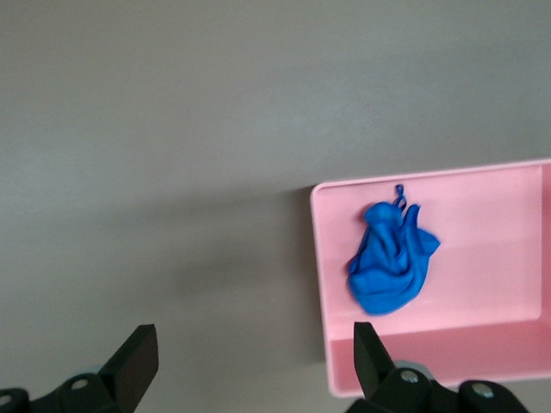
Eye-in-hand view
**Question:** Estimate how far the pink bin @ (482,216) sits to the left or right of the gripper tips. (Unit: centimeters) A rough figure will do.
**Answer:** right: 28

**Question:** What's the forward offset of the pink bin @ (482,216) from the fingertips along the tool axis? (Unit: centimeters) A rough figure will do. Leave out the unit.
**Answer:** 27

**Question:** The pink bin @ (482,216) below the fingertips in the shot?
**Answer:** no

